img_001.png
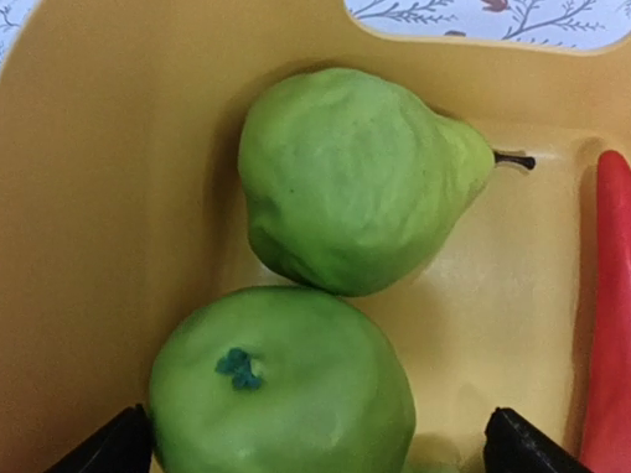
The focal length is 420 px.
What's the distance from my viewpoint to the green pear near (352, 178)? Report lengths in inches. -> About 3.9 inches
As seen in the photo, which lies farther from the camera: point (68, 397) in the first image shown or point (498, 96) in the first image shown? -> Point (498, 96) in the first image shown
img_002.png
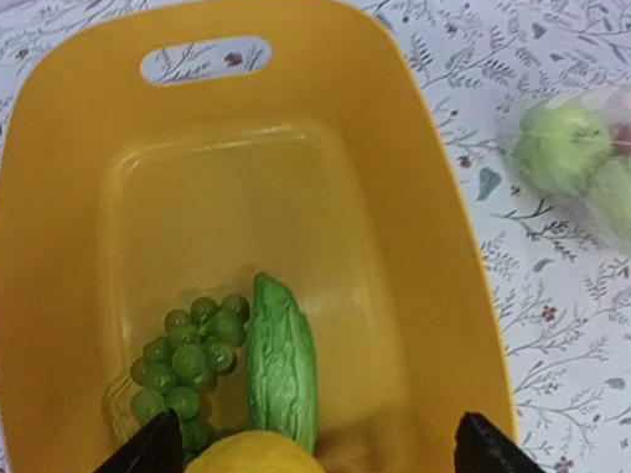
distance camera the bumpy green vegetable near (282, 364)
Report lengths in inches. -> About 8.7 inches
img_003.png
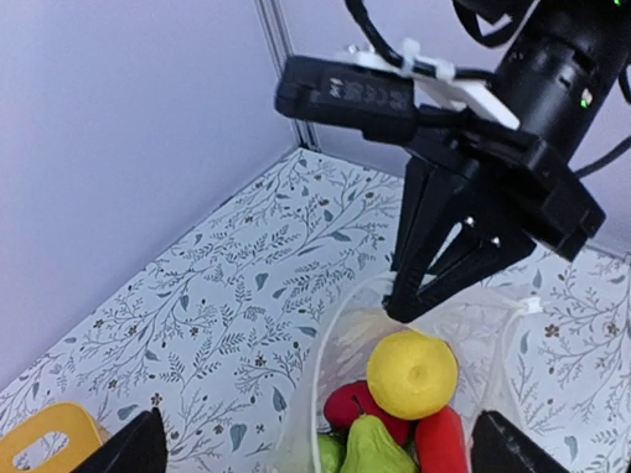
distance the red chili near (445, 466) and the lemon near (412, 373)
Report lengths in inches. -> About 3.0 inches
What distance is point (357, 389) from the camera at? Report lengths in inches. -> About 13.9 inches
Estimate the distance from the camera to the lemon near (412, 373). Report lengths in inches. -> About 11.8 inches
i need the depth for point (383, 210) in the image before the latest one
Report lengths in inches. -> About 10.1 inches
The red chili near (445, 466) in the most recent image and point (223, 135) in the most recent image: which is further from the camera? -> Point (223, 135) in the most recent image
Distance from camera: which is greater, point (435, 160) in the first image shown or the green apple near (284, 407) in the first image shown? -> Point (435, 160) in the first image shown
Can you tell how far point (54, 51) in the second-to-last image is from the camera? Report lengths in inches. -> About 7.2 inches
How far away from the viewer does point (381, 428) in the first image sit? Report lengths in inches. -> About 3.6 inches
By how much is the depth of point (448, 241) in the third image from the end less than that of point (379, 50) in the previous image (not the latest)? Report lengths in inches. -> 2.3 inches
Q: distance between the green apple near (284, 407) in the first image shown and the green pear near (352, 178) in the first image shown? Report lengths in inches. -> About 2.2 inches
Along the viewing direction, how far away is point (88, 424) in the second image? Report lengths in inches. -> About 7.6 inches
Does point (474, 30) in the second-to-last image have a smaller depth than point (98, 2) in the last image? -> Yes
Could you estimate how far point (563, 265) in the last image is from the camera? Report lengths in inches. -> About 18.8 inches
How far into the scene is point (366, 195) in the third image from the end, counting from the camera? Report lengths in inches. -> About 4.0 inches
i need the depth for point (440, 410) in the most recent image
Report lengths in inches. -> About 12.6 inches
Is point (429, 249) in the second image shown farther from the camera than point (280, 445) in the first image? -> Yes
